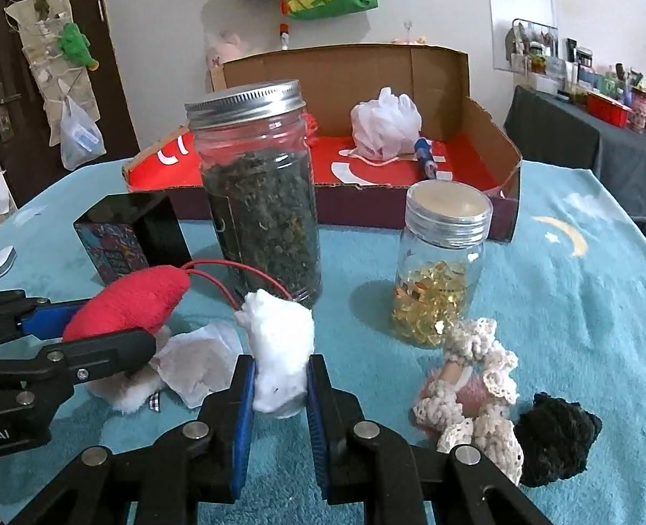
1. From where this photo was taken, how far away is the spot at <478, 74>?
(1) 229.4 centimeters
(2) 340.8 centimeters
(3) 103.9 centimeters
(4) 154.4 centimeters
3
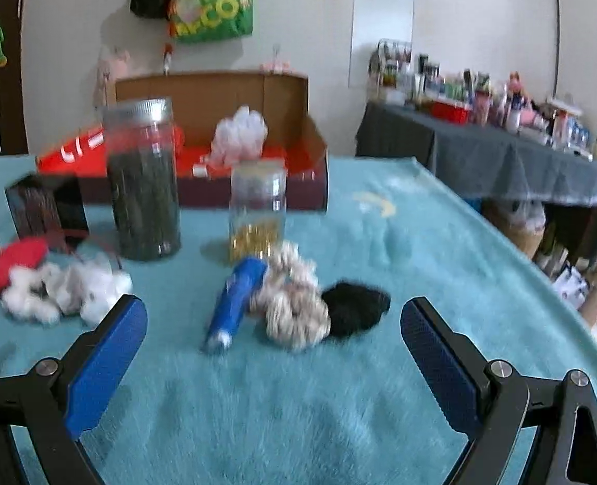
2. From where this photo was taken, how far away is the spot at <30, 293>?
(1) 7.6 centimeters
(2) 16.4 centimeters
2
